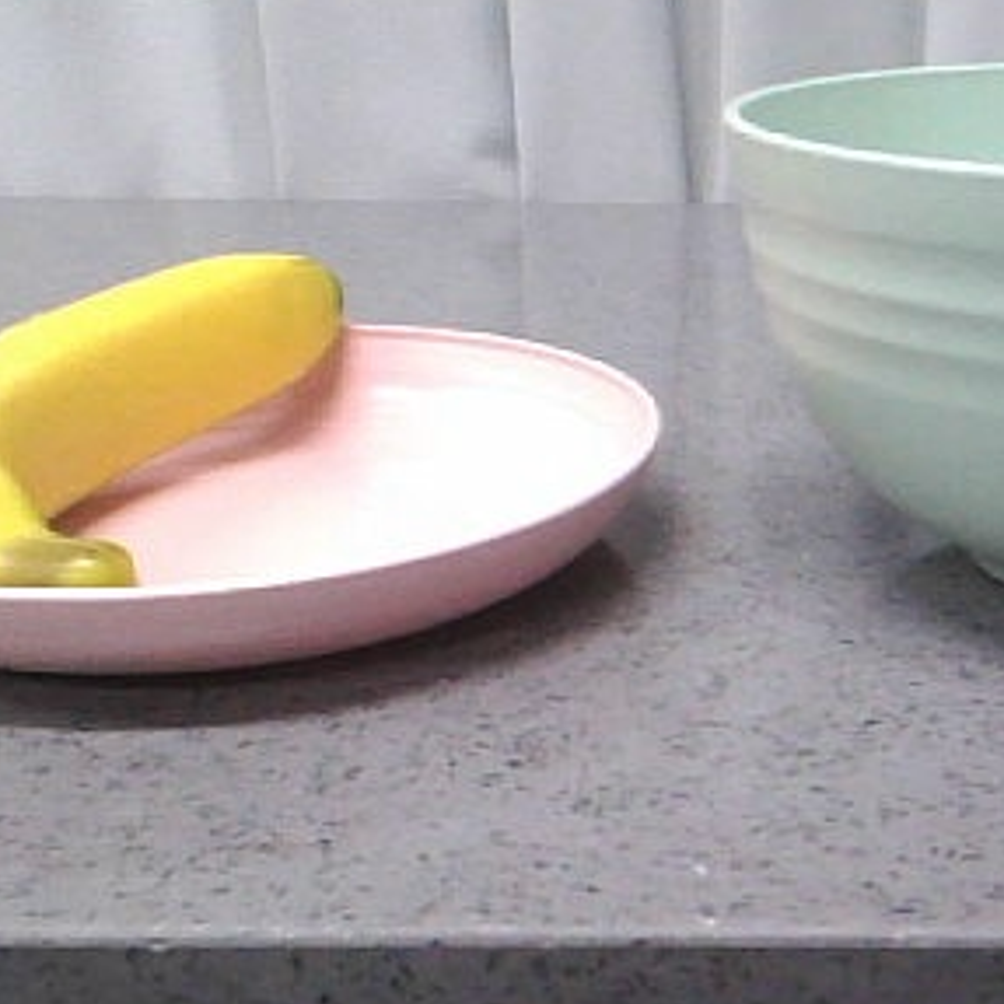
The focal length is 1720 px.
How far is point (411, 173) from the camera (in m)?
0.83
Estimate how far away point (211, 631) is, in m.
0.30
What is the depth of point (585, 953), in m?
0.25
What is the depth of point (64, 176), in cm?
84.0
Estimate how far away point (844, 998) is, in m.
0.25
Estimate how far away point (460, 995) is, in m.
0.25
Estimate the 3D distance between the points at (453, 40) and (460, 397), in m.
0.42
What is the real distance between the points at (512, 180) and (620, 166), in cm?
5.4
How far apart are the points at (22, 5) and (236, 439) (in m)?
0.48
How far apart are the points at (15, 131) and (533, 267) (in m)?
0.26
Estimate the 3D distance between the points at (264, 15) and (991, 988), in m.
0.71
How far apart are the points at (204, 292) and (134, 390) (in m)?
0.04
